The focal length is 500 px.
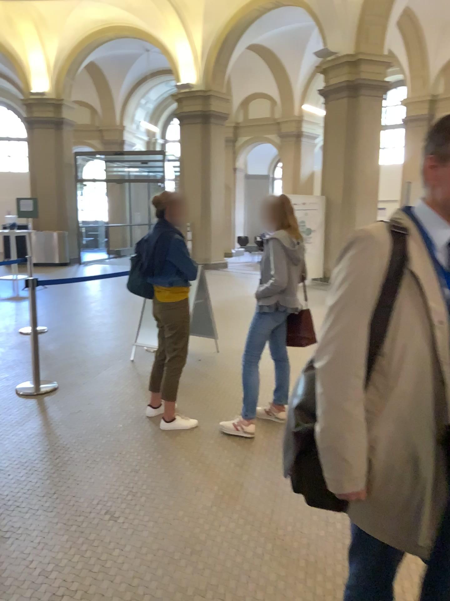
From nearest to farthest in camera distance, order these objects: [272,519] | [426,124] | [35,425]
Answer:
[426,124] → [272,519] → [35,425]

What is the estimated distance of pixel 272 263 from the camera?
130 inches

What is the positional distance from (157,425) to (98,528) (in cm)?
118

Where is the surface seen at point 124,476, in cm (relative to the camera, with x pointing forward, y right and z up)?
(290, -59, -103)

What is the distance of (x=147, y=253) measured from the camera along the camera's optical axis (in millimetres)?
3395

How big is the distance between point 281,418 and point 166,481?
1.13 m

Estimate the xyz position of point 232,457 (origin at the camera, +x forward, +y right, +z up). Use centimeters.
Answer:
(314, 4, -99)

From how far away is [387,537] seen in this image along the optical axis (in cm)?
125

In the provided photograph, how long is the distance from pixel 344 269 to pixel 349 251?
0.05 m

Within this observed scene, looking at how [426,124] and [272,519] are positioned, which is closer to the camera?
[426,124]

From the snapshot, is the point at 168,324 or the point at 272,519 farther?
the point at 168,324

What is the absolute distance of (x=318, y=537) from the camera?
238cm

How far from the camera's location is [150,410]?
3.82 metres

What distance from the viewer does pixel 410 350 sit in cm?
118

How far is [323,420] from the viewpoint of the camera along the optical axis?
1.19 metres

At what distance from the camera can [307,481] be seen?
1.38 m

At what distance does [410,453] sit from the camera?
1186mm

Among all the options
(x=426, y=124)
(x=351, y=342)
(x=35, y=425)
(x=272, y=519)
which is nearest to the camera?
(x=351, y=342)

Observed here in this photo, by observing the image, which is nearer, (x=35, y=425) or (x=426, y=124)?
(x=426, y=124)

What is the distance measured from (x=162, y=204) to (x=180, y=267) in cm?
44

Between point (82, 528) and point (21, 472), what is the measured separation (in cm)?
73

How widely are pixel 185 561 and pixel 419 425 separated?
1.46m

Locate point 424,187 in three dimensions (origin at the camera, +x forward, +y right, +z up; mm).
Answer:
(1273, 503, 281)
